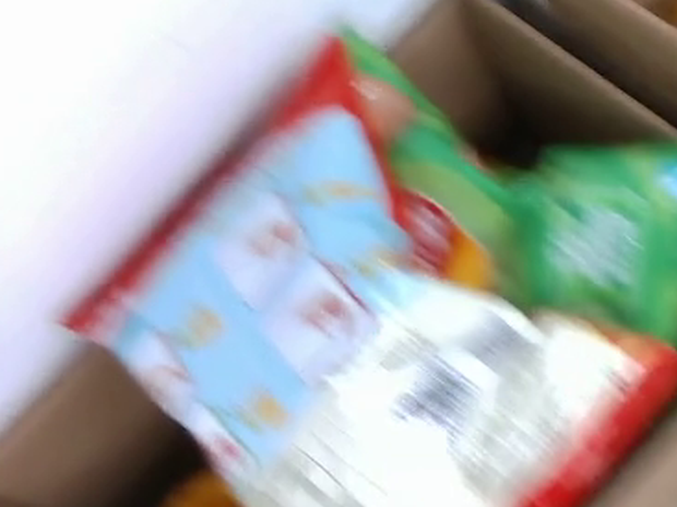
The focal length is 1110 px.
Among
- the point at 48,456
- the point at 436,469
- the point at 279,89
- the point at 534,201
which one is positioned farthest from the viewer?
the point at 48,456

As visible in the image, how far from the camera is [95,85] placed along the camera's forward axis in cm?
38.5

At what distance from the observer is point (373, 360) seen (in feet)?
1.231

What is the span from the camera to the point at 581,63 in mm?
422

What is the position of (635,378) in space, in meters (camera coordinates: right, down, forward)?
(0.099, 0.042, 0.367)

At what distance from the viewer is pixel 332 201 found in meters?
0.386

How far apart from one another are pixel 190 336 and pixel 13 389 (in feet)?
0.319

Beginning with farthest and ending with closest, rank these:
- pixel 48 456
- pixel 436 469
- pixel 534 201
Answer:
1. pixel 48 456
2. pixel 534 201
3. pixel 436 469

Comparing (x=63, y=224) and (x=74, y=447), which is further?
(x=74, y=447)

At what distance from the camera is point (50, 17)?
14.00 inches

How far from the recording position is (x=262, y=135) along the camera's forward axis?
44.2 cm

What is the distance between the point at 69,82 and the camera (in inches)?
14.85

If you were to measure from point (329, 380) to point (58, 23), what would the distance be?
0.146m

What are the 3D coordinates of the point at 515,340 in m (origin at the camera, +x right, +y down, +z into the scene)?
(0.059, 0.029, 0.367)

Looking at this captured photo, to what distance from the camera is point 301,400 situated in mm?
381

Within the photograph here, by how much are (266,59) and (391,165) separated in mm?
68

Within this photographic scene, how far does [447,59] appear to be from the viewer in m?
0.486

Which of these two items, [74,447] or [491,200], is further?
[74,447]

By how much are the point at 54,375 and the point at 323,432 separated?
0.496ft

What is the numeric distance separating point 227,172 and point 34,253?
7.7cm

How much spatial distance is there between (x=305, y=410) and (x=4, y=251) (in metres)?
0.124

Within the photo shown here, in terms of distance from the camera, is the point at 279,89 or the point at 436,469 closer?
the point at 436,469

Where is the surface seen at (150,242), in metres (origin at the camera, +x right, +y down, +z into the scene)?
(-0.074, -0.005, 0.445)
